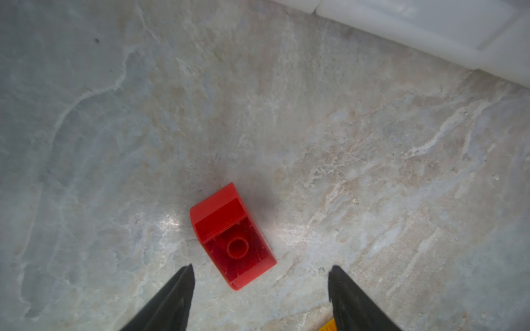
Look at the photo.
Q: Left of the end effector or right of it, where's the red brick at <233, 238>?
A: Hmm, left.
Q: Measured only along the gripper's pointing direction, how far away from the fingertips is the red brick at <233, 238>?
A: Still 2.0 cm.
